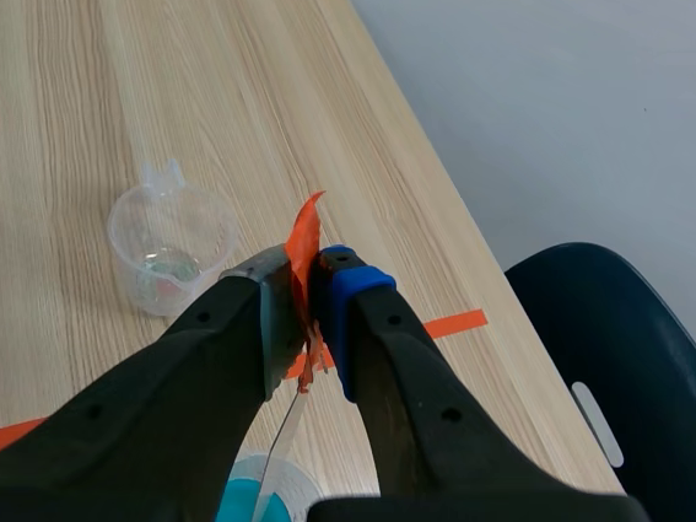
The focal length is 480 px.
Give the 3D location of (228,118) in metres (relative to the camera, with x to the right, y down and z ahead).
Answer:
(-0.138, -0.166, 0.559)

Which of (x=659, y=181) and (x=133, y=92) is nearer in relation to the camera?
(x=133, y=92)

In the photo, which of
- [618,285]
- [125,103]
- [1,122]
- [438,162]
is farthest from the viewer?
[438,162]

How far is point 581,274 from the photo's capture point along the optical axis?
58.6 cm

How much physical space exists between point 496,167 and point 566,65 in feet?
0.84

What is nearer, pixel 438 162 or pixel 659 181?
pixel 438 162

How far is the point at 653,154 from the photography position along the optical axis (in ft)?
2.95

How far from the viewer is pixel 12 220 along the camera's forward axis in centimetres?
41.5

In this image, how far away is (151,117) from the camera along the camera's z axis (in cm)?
52.1

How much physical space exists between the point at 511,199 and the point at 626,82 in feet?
1.12

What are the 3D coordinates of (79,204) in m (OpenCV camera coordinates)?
(-0.247, -0.052, 0.443)

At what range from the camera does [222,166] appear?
0.52 m

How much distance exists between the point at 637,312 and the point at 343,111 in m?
0.44

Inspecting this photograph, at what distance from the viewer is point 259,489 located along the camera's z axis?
1.159ft

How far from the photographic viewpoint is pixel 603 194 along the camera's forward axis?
1.01m

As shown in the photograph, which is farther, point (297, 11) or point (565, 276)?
point (297, 11)

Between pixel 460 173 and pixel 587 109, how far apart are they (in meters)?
0.29

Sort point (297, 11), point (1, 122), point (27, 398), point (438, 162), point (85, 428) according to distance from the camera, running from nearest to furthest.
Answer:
1. point (85, 428)
2. point (27, 398)
3. point (1, 122)
4. point (438, 162)
5. point (297, 11)

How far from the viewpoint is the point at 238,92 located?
58.6 cm

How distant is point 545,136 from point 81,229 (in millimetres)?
840

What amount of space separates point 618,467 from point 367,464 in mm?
330

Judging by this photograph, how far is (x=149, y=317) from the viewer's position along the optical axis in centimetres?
41.4

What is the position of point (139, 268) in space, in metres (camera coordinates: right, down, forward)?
(-0.146, 0.005, 0.339)
